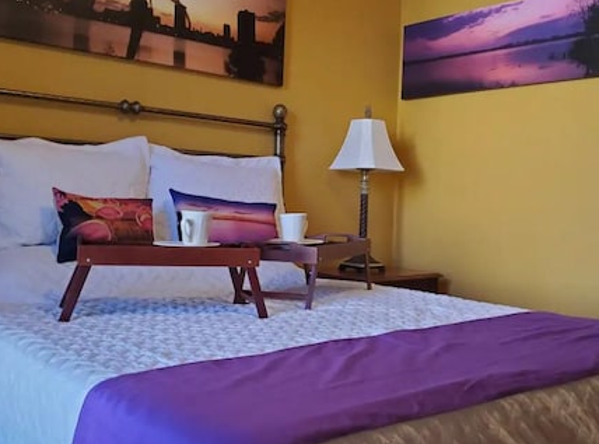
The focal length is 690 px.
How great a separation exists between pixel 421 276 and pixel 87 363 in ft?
6.82

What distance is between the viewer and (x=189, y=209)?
2.32m

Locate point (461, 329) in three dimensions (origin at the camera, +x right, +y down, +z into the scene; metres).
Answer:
(0.41, 0.27, 1.72)

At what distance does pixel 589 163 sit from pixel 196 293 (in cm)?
170

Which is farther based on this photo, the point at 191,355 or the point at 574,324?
the point at 574,324

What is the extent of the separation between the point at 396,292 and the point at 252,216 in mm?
570

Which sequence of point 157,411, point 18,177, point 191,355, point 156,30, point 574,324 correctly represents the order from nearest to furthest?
point 157,411 < point 191,355 < point 574,324 < point 18,177 < point 156,30

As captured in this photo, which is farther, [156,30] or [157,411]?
[156,30]

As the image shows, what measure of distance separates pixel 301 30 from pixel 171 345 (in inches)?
84.8

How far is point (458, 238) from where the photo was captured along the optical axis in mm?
3331

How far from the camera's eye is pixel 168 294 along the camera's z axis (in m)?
2.09

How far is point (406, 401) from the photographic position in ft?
3.64

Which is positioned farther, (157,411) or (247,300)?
(247,300)

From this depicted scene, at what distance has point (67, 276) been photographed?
6.48 ft

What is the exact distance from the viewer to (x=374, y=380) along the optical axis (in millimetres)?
1218

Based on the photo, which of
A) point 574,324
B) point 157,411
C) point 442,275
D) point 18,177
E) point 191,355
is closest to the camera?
point 157,411

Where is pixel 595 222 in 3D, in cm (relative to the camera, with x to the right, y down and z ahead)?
(122, 0, 276)

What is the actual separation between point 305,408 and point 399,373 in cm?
29

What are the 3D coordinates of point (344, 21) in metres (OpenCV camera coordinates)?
(0.23, -0.99, 3.41)

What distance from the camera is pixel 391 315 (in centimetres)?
192

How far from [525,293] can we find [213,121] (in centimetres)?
157

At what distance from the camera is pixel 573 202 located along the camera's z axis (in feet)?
9.30

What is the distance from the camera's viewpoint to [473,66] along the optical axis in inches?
127
